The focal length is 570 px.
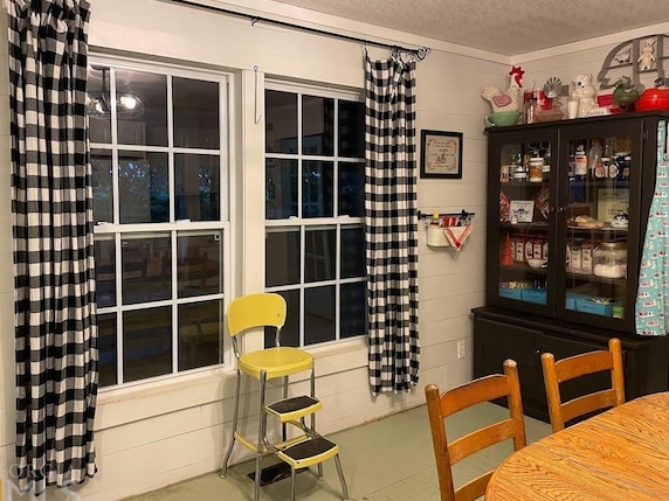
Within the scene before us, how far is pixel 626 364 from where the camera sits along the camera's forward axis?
3203 mm

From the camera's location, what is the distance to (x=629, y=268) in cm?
327

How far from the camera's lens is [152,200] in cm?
278

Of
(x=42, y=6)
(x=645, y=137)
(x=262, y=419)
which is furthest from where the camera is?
(x=645, y=137)

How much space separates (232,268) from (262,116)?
31.7 inches

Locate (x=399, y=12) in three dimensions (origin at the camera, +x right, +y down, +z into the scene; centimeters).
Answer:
(36, -131, 313)

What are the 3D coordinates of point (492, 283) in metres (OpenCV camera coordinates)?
(1.11, 0.23, 4.02)

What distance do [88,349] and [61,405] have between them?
0.24m

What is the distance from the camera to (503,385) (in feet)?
5.74

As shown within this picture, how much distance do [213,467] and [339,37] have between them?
241 cm

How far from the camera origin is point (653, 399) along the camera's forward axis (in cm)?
198

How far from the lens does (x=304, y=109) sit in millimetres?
3255

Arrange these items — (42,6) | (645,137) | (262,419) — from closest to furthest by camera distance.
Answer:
(42,6) < (262,419) < (645,137)

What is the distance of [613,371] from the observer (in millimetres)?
2055

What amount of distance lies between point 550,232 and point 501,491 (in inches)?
101

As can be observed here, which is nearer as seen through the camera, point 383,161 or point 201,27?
point 201,27

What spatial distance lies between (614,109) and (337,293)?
1.96 m

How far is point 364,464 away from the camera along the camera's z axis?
305 cm

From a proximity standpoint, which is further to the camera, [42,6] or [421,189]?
[421,189]

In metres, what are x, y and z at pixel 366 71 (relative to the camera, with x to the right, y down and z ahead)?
(0.18, -1.02, 3.25)

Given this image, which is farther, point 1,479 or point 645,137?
point 645,137

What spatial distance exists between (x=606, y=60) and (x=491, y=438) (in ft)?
9.44

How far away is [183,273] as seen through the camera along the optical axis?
2.91 m
